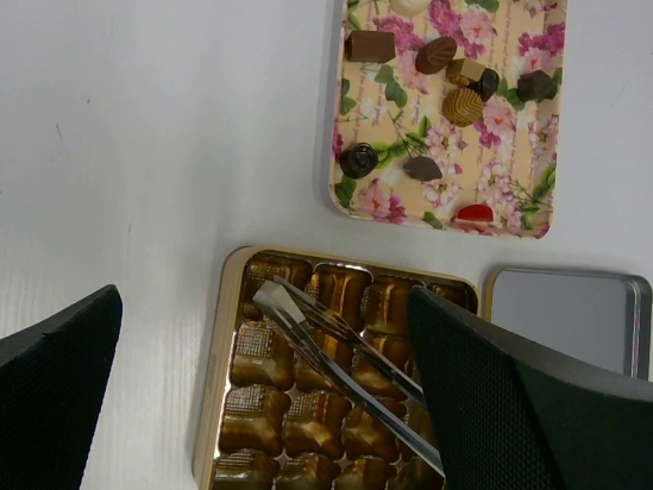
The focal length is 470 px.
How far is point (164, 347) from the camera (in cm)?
32.8
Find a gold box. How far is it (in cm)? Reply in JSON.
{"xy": [219, 372], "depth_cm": 29.5}
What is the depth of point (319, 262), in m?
0.306
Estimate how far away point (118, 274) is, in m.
0.320
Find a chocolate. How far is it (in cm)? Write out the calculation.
Location: (437, 54)
Edges: (416, 68), (456, 41)
Span in pixels = sqrt((456 - 416)^2 + (68 - 41)^2) = 48 px
Actual span: about 3.7 cm
Distance = focal length * actual span / span in pixels = 470 * 3.7 / 48 = 36.2 cm
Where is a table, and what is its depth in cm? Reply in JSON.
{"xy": [70, 134], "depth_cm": 31.2}
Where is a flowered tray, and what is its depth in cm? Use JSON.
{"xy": [451, 170], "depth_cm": 39.1}
